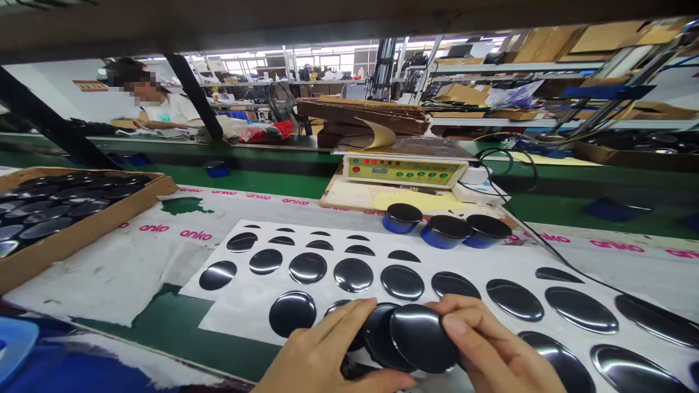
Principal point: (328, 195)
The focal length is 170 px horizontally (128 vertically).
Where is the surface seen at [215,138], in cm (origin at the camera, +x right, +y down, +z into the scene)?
(-53.5, -35.9, 80.8)

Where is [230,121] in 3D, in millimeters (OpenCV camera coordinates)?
(-533, -532, 920)

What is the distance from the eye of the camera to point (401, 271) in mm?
247

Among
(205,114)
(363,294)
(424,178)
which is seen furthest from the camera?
(205,114)

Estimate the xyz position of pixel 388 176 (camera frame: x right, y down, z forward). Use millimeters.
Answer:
(147, -60, 416)

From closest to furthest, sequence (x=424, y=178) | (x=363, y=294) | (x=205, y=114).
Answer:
(x=363, y=294) → (x=424, y=178) → (x=205, y=114)

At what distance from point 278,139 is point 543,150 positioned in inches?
44.06

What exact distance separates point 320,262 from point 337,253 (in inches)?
1.31

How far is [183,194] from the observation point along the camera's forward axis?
427mm

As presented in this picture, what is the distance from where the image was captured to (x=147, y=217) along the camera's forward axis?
0.377m

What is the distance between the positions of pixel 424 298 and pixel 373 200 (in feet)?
0.755

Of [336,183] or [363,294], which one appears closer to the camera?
[363,294]

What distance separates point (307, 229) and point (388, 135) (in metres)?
0.335

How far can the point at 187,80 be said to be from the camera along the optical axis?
24.99 inches

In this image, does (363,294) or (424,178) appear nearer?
(363,294)

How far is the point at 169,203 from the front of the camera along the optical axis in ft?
1.342

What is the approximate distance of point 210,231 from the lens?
0.329m

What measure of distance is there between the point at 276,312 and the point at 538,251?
42.0 cm

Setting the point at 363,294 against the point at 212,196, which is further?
the point at 212,196

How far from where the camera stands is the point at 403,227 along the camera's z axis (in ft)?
0.990

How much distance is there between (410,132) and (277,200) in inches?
22.05

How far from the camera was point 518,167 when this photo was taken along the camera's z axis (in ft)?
2.018

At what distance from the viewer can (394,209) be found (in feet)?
0.998
